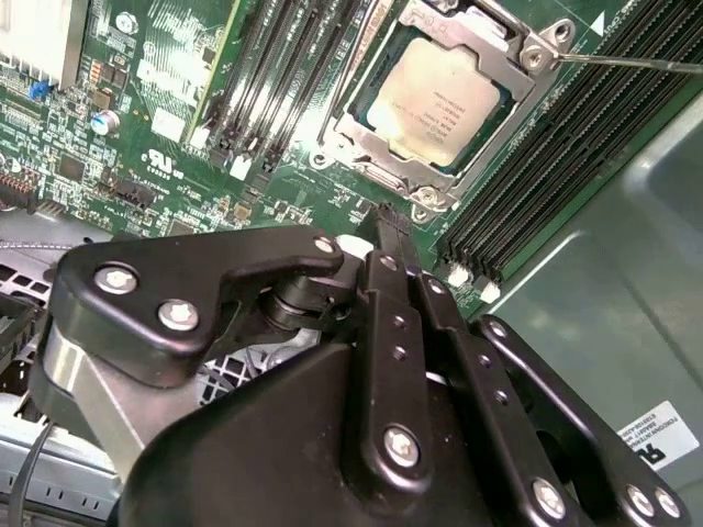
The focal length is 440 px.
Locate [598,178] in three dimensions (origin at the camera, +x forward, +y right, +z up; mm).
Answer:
(196, 113, 38)

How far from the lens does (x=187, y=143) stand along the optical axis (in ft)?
0.652

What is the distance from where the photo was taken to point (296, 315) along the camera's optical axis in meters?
0.111

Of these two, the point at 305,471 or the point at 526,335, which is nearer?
the point at 305,471

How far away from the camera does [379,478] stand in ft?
0.191

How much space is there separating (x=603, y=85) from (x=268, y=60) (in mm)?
135

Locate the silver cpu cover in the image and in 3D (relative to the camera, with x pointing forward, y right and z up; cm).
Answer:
[368,142], at (18.7, 0.8, 5.1)

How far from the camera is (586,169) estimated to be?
19.4 cm

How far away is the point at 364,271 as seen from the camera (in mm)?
117

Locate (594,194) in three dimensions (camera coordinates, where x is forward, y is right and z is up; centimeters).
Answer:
(20.3, 11.5, 3.1)

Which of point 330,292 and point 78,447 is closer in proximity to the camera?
point 330,292

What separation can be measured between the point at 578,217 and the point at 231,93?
6.63 inches

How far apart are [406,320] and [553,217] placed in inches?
5.68

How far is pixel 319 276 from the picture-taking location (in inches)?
4.35

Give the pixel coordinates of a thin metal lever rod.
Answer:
[626, 62]

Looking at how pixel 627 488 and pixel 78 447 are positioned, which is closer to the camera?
pixel 627 488

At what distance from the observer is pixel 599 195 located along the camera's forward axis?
0.658ft

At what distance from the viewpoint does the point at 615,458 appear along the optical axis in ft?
0.294

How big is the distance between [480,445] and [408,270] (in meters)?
0.062
